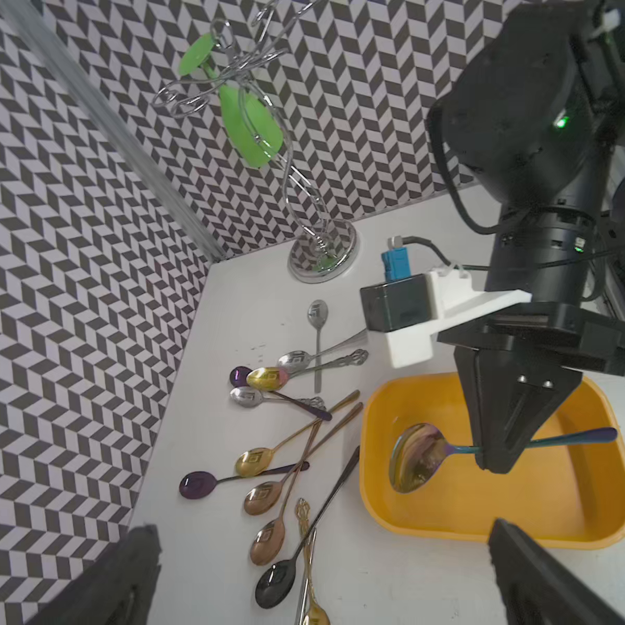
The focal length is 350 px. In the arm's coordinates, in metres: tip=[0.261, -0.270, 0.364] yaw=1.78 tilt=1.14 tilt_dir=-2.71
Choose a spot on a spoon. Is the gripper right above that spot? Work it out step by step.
Spoon: pixel (416, 457)
Spot straight below the gripper: (451, 583)
Gap right in the image ~ 0.015 m (measured in the arm's xy plane; from this camera angle, the point appears left of the landing spot)
Gap up in the image ~ 0.057 m
Image right, in the arm's axes = (cos(yaw), sin(yaw)) = (cos(1.78), sin(1.78)) = (-0.208, 0.978)
Image up, in the arm's axes = (-sin(yaw), cos(yaw)) = (-0.978, -0.208)
Move = gap right * image right + gap up * image up = 0.015 * (-0.208, 0.978) + 0.057 * (-0.978, -0.208) = (-0.059, 0.003) m
Target = tip + move = (0.261, -0.270) + (-0.059, 0.003) = (0.202, -0.267) m
Length of the move = sqrt((-0.059)**2 + 0.003**2) = 0.059 m
Lined up (within 0.02 m)? 0.059 >= 0.02, so no
